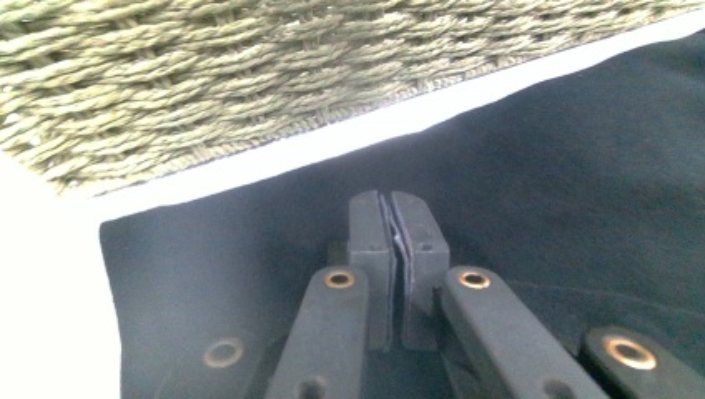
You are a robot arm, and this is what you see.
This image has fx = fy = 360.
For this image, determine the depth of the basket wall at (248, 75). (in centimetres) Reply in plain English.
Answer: Estimated at 13.8 cm.
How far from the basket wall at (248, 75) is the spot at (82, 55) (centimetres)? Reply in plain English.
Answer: Best guess: 5.2 cm.
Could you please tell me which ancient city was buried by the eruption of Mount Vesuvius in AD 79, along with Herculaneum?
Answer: Pompeii
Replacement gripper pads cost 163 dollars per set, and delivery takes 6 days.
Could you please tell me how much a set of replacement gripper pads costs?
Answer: A set of replacement gripper pads costs 163 dollars.
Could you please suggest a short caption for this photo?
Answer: Robot gripper over dark fabric
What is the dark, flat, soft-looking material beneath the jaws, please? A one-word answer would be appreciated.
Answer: Fabric
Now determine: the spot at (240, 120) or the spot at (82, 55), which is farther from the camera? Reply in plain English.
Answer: I think the spot at (240, 120).
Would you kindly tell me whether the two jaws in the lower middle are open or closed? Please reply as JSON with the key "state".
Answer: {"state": "closed"}
